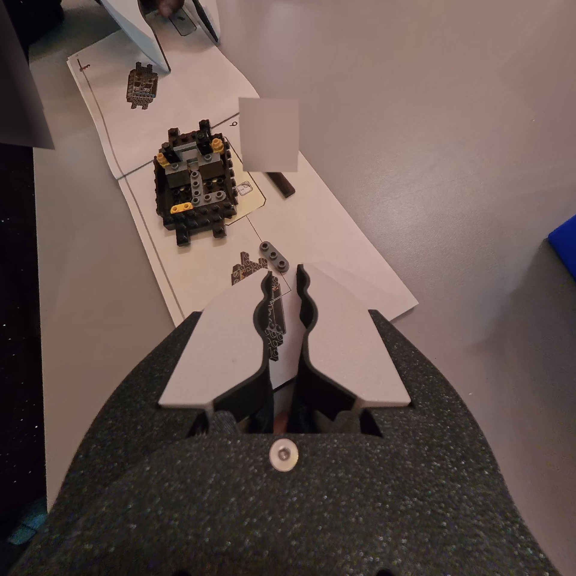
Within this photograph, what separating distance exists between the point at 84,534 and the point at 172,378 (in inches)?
1.30

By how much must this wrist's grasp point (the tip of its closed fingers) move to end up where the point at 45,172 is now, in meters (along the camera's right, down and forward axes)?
(-0.203, -0.087, 0.059)

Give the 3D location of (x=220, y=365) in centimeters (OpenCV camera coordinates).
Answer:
(-2.0, 2.3, 7.3)

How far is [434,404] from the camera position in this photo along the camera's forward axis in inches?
2.46

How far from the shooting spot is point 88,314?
0.160 meters

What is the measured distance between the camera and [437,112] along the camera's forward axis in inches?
6.64

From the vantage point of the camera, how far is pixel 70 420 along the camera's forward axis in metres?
0.141

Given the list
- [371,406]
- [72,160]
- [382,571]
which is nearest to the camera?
[382,571]

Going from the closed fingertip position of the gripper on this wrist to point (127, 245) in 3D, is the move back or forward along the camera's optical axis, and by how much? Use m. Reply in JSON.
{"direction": "forward", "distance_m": 0.027}

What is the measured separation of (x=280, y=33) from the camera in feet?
0.701

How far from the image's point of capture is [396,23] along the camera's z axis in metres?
0.198

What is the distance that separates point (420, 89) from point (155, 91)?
218 millimetres

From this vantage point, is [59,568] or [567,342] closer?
[59,568]

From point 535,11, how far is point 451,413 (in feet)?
1.004

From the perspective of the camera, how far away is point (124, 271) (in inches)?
6.50

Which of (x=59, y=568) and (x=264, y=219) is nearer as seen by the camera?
(x=59, y=568)

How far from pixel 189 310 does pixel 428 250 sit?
0.148 m

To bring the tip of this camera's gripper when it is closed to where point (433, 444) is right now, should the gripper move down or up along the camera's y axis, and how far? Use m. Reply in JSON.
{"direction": "down", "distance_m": 0.045}

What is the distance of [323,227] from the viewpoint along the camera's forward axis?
0.507 feet

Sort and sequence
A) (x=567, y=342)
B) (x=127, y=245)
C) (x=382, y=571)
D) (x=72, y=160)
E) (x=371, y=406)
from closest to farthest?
(x=382, y=571), (x=371, y=406), (x=567, y=342), (x=127, y=245), (x=72, y=160)

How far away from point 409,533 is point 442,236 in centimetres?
14.5

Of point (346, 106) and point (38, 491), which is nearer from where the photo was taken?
point (346, 106)

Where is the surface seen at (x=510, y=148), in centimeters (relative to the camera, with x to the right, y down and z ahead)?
(14.2, -8.9, 15.4)

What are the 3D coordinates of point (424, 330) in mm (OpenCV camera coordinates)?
(74, 23, 131)

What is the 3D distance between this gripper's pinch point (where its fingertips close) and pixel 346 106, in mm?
139

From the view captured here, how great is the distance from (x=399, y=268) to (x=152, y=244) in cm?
16.2

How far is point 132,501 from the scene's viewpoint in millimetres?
44
